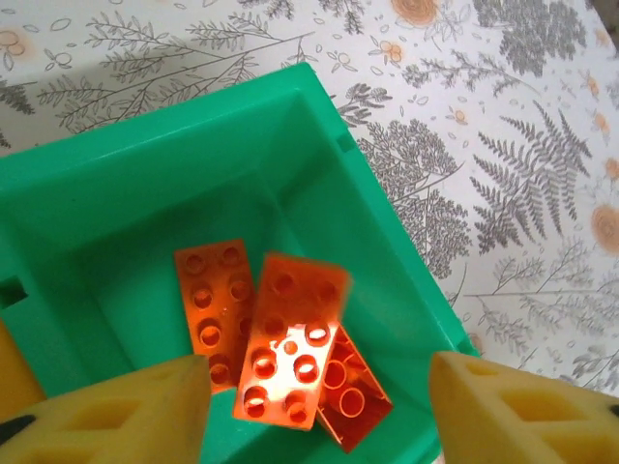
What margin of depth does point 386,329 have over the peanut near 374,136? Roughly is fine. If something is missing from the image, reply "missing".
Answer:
missing
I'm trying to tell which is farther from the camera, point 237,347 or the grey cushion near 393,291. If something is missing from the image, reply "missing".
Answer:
missing
